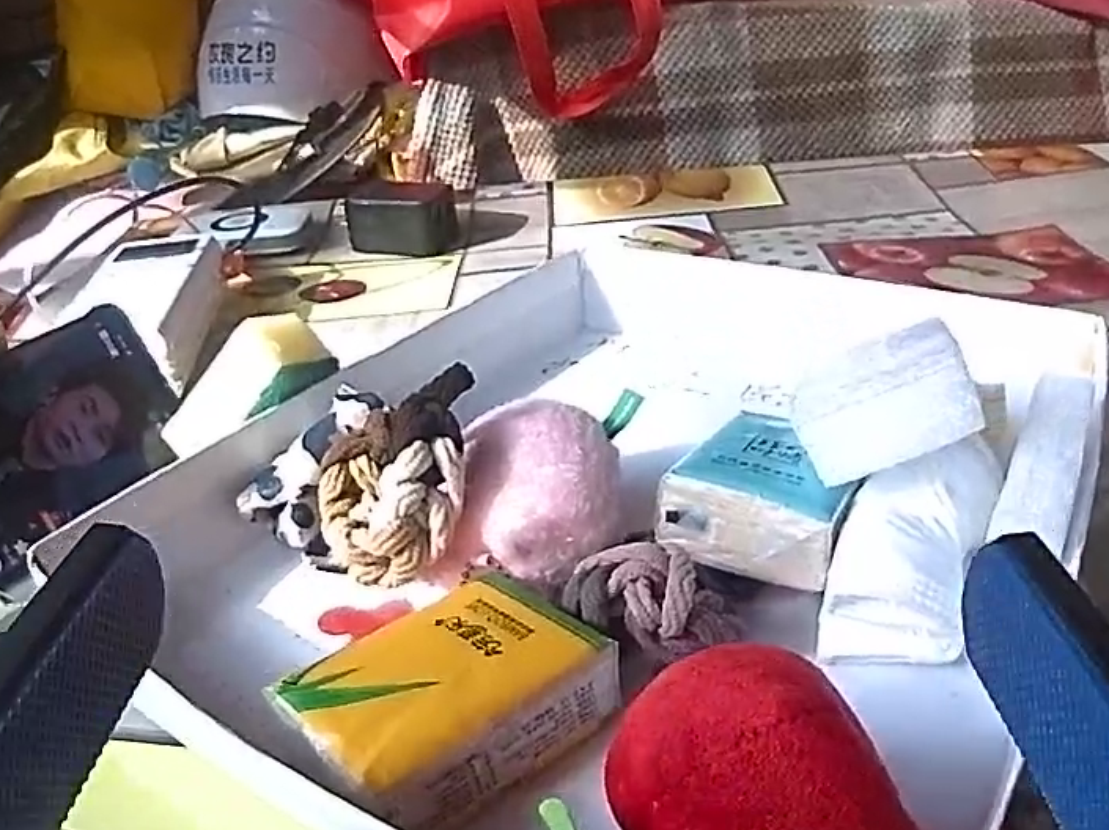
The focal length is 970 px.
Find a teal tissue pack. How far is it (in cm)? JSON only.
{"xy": [757, 508], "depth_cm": 25.2}
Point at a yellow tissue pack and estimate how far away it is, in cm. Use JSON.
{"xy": [450, 697], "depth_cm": 20.2}
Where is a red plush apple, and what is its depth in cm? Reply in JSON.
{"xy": [773, 807], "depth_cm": 13.3}
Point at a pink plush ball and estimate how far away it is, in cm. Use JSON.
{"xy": [552, 492], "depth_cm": 26.0}
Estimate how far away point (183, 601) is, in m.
0.281
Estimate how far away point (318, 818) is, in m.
0.181
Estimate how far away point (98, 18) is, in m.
0.876
